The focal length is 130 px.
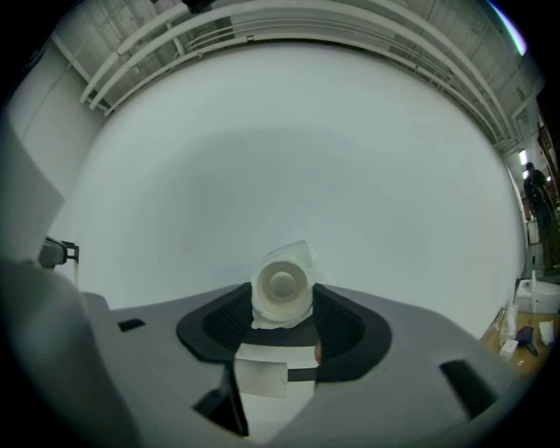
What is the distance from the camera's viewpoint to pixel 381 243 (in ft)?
0.581

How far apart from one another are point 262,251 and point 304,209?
0.087 meters

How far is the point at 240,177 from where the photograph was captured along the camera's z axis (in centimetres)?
21.7

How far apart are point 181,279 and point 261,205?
0.607 ft

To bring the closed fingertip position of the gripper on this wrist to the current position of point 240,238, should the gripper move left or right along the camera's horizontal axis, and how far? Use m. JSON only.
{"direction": "left", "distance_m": 0.054}

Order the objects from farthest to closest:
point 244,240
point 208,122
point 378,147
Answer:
point 208,122
point 378,147
point 244,240

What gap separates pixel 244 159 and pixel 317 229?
0.179m

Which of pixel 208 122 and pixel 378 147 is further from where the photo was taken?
pixel 208 122

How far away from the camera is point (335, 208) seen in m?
0.194

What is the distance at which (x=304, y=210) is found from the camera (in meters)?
0.196

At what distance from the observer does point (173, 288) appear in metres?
0.178

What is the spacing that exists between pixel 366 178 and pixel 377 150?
0.294ft

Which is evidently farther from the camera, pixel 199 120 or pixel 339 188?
pixel 199 120

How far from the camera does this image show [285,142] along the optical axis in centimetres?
23.1

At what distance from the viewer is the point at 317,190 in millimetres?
203

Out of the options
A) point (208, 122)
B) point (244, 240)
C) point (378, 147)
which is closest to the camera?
point (244, 240)

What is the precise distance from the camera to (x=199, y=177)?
225 millimetres

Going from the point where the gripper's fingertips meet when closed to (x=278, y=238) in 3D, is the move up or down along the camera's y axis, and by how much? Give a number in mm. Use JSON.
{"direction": "up", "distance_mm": 30}

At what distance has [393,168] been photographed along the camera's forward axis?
208 millimetres

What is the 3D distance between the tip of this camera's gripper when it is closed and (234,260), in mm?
99

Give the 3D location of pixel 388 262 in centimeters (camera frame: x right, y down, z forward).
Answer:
(16.7, 6.3, 16.9)

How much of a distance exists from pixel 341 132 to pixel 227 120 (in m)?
0.269

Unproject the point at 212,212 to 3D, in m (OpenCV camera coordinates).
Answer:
(-0.115, -0.018, 0.205)

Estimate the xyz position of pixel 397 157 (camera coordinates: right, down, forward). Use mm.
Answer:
(253, -141, 214)

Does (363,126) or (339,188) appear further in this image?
(363,126)

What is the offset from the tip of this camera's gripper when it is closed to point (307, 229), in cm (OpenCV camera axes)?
(4.6, -4.3, 8.3)

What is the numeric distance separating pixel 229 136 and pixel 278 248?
25.7 centimetres
